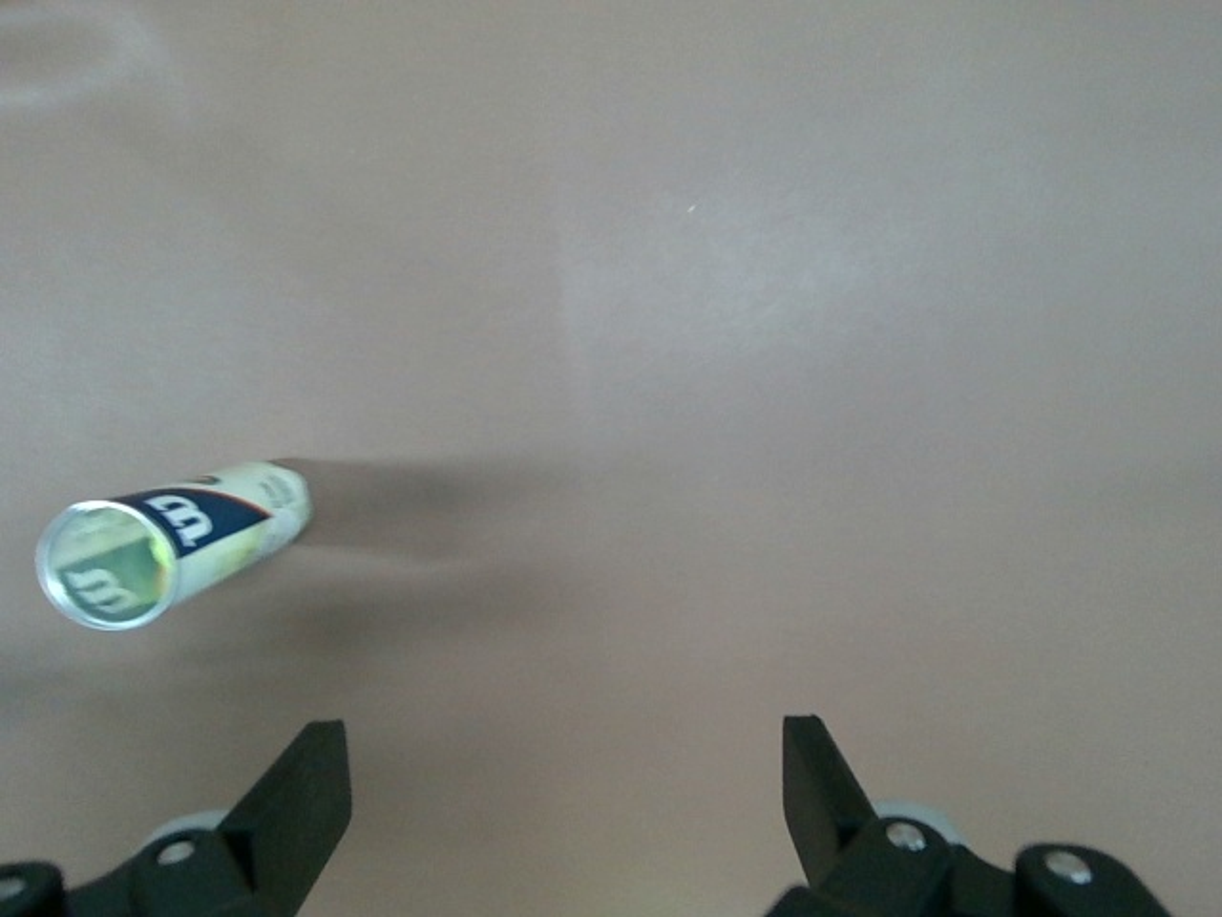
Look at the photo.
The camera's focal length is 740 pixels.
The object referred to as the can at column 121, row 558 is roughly 20.3 cm long.
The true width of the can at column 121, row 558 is 7.1 cm.
